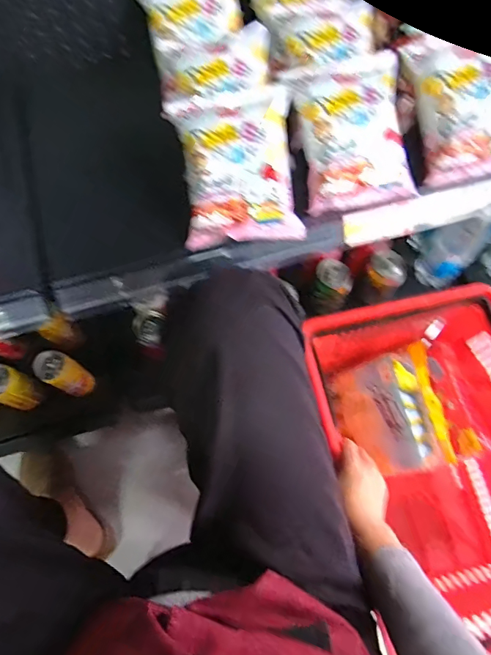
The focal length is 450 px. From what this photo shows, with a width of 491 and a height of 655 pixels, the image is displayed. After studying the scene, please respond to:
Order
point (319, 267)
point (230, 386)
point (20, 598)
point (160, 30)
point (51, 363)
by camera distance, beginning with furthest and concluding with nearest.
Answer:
point (319, 267)
point (51, 363)
point (160, 30)
point (20, 598)
point (230, 386)

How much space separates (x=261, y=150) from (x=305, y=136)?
67mm

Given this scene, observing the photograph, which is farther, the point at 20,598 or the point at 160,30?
the point at 160,30

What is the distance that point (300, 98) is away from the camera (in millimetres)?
528

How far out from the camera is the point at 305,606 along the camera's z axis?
0.416m

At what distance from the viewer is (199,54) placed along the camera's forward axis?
0.542m

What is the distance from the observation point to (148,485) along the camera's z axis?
0.812 m

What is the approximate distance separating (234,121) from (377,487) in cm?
49.0

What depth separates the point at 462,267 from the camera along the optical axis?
2.602 ft

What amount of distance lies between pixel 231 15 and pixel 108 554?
0.853 m

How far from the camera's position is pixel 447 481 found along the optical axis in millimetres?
831

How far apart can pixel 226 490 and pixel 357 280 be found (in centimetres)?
50.6

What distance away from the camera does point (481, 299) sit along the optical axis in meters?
0.697

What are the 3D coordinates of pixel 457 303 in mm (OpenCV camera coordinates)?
(334, -37, 706)

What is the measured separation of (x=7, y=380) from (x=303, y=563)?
51.6 centimetres

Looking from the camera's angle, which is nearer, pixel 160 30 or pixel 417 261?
pixel 160 30

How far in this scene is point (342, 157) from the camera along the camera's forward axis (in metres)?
0.533

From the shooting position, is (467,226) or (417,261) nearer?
(467,226)

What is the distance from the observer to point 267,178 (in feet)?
1.700

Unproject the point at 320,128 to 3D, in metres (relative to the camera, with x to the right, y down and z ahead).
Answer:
(0.088, -0.233, 0.526)

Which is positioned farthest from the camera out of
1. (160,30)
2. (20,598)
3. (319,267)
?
(319,267)

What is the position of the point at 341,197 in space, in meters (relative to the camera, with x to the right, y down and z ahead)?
(0.118, -0.159, 0.550)

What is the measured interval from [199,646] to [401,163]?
0.534m
